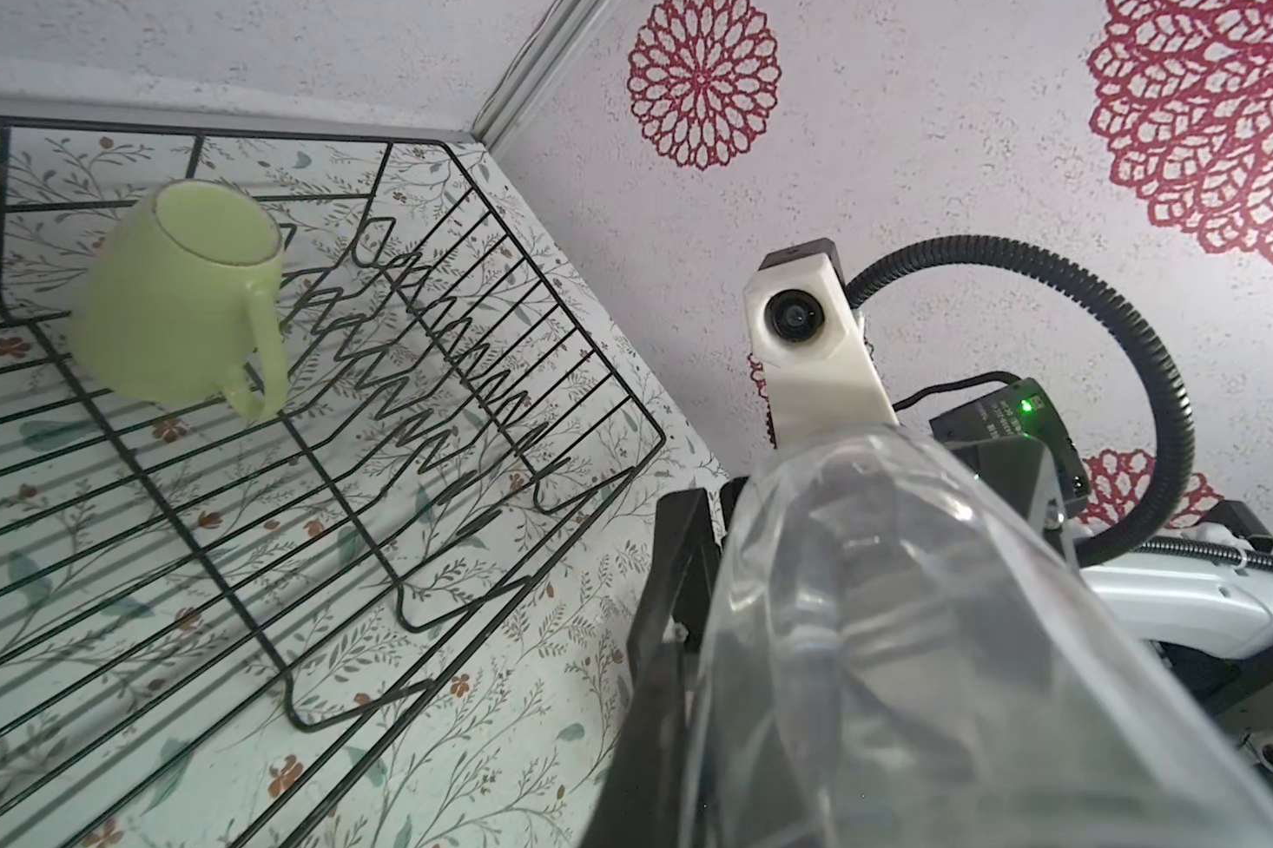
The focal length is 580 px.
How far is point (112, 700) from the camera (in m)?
0.273
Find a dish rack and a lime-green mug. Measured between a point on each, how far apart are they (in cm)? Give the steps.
Dish rack: at (171, 567), depth ≈ 31.2 cm
Lime-green mug: at (176, 306), depth ≈ 29.6 cm
Gap in the image plane ≈ 13.1 cm
Depth gap = 31.2 - 29.6 = 1.6 cm
Distance = sqrt(gap in the image plane^2 + depth gap^2) = sqrt(13.1^2 + 1.6^2) = 13.2 cm
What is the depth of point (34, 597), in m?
0.272
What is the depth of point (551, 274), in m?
0.717
